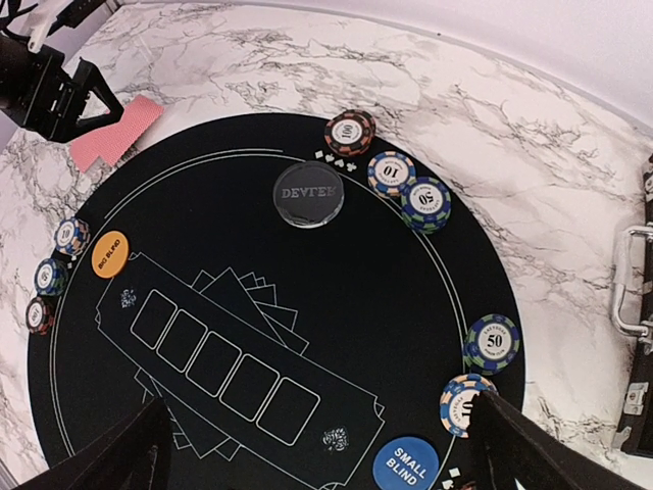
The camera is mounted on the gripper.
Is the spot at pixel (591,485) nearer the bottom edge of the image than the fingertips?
yes
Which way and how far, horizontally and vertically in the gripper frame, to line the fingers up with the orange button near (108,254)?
208 millimeters left, 58 millimeters down
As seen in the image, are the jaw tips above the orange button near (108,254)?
no
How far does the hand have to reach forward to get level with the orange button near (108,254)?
211 millimeters
